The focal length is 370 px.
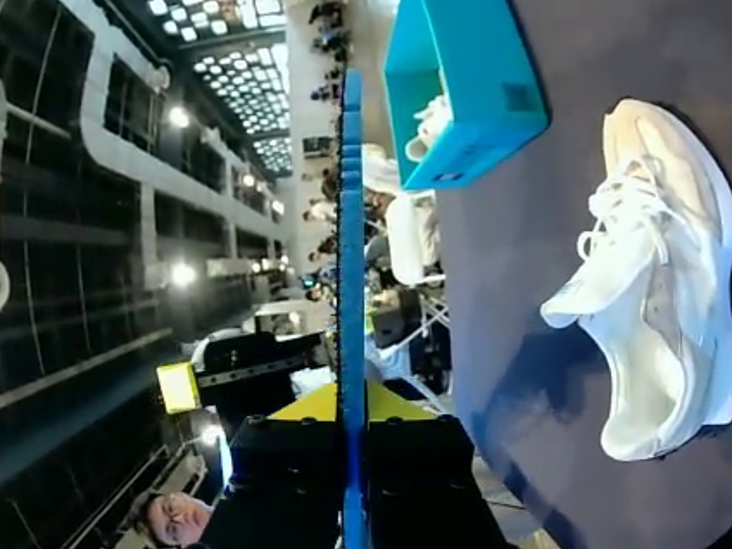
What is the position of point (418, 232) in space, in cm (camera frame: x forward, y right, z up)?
(176.4, 25.9, 20.6)

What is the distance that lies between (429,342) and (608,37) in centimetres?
327.7

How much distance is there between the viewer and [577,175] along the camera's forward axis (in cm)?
37.5

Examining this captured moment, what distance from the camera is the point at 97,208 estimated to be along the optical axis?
14.496ft

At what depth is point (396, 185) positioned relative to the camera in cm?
206.9

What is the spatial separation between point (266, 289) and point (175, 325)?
2076 millimetres

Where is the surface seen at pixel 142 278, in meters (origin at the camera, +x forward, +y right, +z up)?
(5.580, -3.951, -0.138)

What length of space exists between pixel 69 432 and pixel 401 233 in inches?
199.45

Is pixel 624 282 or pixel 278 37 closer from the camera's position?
pixel 624 282

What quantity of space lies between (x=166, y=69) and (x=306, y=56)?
2993 mm

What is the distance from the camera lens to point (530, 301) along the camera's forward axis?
0.54 meters

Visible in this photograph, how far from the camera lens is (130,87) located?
4.88 metres

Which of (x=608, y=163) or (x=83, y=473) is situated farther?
(x=83, y=473)

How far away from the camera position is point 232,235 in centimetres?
730.3

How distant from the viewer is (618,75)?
0.846ft

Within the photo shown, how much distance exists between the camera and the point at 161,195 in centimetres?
612.4

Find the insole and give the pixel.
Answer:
(351,258)

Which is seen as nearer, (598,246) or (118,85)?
(598,246)
